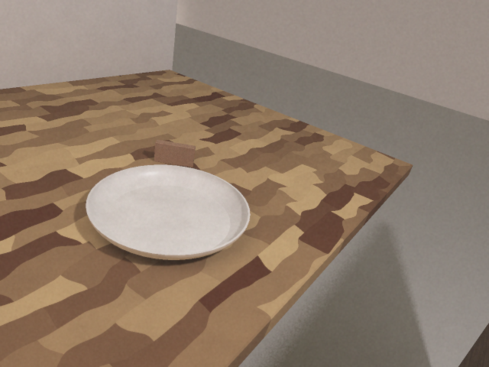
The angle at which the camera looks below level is 29°.
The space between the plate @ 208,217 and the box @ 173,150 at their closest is 54 millimetres.
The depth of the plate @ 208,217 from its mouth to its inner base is 25 millimetres.
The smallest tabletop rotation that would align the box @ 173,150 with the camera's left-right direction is 1°.
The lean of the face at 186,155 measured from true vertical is 0°.
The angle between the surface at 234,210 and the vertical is 54°.
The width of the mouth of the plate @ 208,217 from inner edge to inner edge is 221 millimetres.
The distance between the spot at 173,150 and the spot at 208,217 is 178 millimetres.
